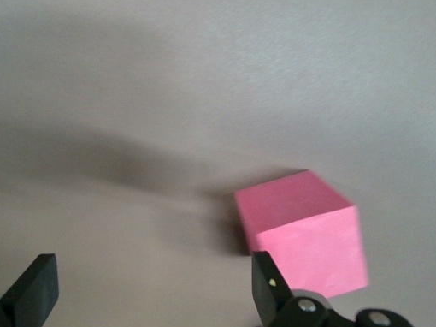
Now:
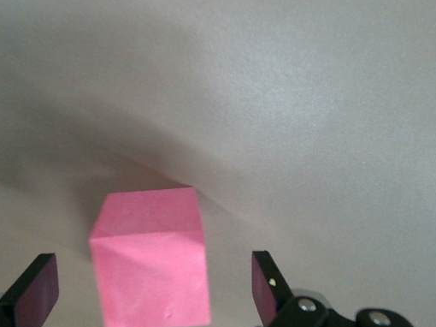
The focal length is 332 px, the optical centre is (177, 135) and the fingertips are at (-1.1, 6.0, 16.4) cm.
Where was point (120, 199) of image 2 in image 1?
[250, 194]
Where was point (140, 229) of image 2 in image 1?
[295, 216]
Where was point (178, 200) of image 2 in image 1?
[306, 185]
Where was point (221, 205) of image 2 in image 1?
[340, 181]
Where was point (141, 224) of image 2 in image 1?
[292, 212]
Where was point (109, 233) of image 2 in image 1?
[270, 225]
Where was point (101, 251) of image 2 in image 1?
[267, 242]
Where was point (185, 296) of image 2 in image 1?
[343, 266]
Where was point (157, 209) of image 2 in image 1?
[295, 196]
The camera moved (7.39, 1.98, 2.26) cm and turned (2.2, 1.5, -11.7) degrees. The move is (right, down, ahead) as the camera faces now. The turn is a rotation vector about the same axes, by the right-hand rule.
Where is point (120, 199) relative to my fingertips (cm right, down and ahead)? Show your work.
Match in image 1: (250, 194)
Lens distortion: small
Corrected for the turn = (250, 194) rotated by (-2.2, -1.5, 11.7) degrees = (227, 220)
Parallax in x = 227 - 120 = 107 px
Pixels from centre = 227 - 177 = 50 px
Depth = (focal length * move right - pixels from centre * move ahead) / parallax = (332 * 7.39 - 50 * 2.26) / 107 = (2453.48 - 113) / 107 = 2340.48 / 107 = 21.9 cm
Right of the camera = (x - centre x) * depth / focal length = (120 - 177) * 21.9 / 332 = -3.8 cm
Down from the camera = (y - centre y) * depth / focal length = (199 - 135) * 21.9 / 332 = 4.2 cm
From the fingertips = (right, down, depth) - fingertips = (-3.8, 4.2, 21.9) - (-1.1, 6.0, 16.4) = (-2.7, -1.8, 5.5) cm
Between the fingers? no
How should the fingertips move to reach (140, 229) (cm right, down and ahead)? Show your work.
Match in image 1: (295, 216)
Lens distortion: small
Corrected for the turn = (295, 216) rotated by (-2.2, -1.5, 11.7) degrees = (266, 250)
Parallax in x = 266 - 140 = 126 px
Pixels from centre = 266 - 177 = 89 px
Depth = (focal length * move right - pixels from centre * move ahead) / parallax = (332 * 7.39 - 89 * 2.26) / 126 = (2453.48 - 201.14) / 126 = 2252.34 / 126 = 17.9 cm
Right of the camera = (x - centre x) * depth / focal length = (140 - 177) * 17.9 / 332 = -2.0 cm
Down from the camera = (y - centre y) * depth / focal length = (229 - 135) * 17.9 / 332 = 5.1 cm
From the fingertips = (right, down, depth) - fingertips = (-2.0, 5.1, 17.9) - (-1.1, 6.0, 16.4) = (-0.9, -0.9, 1.5) cm
Between the fingers? no
